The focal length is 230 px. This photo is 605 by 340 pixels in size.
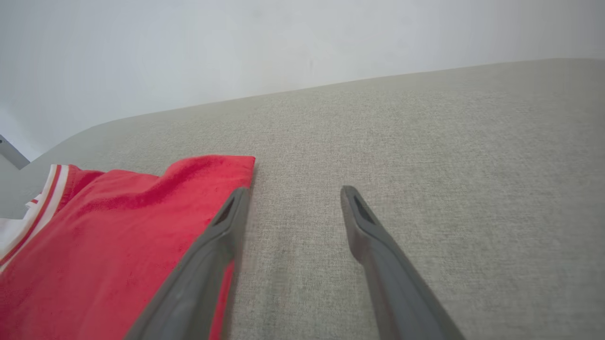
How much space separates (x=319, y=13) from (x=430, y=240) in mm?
520

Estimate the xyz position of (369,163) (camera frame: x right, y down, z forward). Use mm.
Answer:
(56, -21, 195)

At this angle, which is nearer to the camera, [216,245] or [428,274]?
[216,245]

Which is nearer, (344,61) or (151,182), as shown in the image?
(151,182)

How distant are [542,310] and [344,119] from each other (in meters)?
0.216

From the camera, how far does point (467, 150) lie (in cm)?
18.6

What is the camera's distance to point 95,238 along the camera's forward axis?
15.7 centimetres

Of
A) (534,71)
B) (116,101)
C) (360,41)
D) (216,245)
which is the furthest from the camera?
(116,101)

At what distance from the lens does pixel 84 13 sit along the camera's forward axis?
0.535m

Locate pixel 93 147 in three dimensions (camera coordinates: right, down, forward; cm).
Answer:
(-31.5, -6.3, 34.0)

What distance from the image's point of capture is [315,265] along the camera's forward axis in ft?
0.462

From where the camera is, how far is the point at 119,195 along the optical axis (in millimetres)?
178

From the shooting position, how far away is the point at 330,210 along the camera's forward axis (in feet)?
0.548

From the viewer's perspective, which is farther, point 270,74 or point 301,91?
point 270,74

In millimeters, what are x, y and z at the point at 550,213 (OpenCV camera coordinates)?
(153, 16, 137)

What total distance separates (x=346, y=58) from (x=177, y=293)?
575 millimetres

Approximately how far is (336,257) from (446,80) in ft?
0.971

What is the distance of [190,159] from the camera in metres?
0.196

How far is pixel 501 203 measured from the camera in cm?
14.8

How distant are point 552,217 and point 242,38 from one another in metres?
0.608

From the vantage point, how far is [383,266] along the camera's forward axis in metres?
0.072

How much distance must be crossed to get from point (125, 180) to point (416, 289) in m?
0.238

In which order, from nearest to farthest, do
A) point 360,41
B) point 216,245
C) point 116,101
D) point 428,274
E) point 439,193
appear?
point 216,245 → point 428,274 → point 439,193 → point 360,41 → point 116,101
